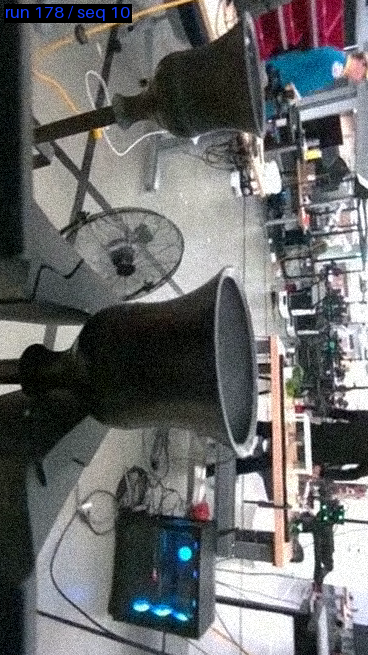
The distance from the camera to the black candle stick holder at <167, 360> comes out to 0.2 ft.
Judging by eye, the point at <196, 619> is 6.6 ft from the camera.
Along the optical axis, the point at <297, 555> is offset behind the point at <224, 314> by 7.4 ft.
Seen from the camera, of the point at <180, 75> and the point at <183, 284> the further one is the point at <183, 284>.
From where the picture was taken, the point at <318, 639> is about 6.9 ft away.
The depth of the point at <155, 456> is 8.4 ft.
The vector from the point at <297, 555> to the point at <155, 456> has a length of 3.3 ft.
